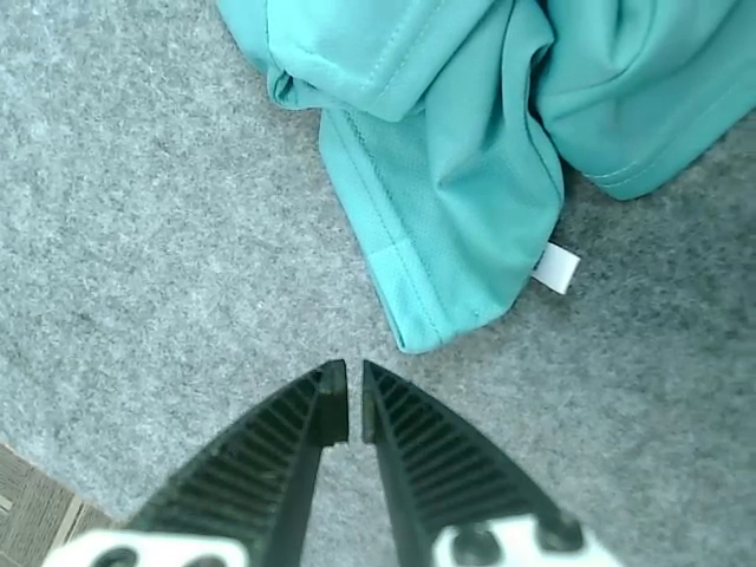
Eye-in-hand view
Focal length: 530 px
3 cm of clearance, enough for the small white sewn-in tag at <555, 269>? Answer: Yes
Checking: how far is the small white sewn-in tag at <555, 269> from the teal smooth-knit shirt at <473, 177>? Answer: Approximately 4.1 cm.
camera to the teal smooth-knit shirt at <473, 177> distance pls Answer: Close to 17.8 cm.
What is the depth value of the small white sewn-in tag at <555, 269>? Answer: The small white sewn-in tag at <555, 269> sits about 17.7 cm away.
